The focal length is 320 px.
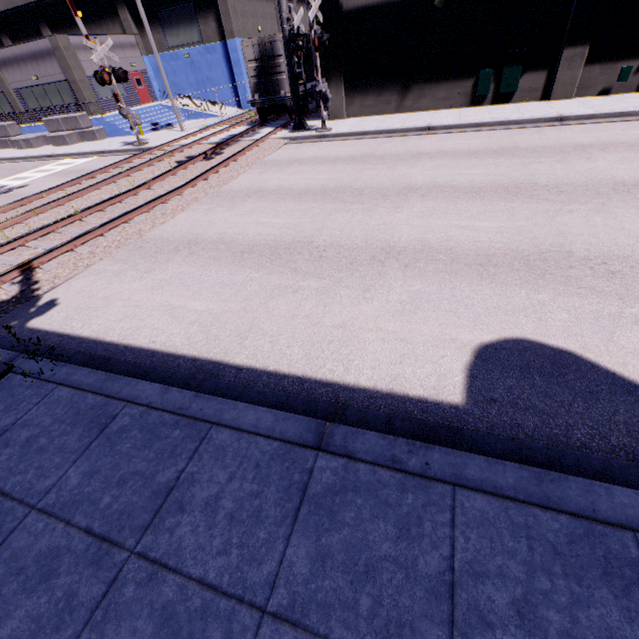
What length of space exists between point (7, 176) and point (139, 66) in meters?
18.4

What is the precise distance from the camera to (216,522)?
2.79 m

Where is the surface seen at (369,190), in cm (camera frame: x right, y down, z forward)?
(151, -388, 958)

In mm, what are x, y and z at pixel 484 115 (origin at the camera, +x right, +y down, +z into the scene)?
(7548, -9326, 14594)

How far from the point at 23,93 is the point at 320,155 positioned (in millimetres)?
31407

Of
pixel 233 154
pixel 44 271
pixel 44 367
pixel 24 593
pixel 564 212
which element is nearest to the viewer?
pixel 24 593

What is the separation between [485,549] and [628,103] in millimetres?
18713

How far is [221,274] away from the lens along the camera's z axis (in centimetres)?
673

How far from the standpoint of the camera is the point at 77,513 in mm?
2994

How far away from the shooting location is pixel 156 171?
14609 mm

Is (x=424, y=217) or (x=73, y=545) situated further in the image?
(x=424, y=217)

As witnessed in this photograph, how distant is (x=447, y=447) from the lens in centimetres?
304

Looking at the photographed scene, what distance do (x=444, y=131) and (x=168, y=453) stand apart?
15993 millimetres

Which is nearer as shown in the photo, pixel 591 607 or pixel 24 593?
pixel 591 607

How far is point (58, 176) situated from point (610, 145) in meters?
24.3

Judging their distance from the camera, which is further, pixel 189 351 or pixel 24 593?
pixel 189 351

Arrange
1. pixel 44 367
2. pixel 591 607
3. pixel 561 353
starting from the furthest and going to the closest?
pixel 44 367 → pixel 561 353 → pixel 591 607

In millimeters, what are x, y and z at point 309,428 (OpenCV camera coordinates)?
(-110, 1148, 3355)

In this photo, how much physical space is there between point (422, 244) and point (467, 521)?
529 cm

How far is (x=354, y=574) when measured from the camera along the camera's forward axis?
2396mm

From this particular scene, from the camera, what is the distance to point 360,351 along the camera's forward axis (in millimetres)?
4516

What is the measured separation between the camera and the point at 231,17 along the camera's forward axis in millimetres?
25734

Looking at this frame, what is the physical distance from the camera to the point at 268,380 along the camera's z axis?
170 inches
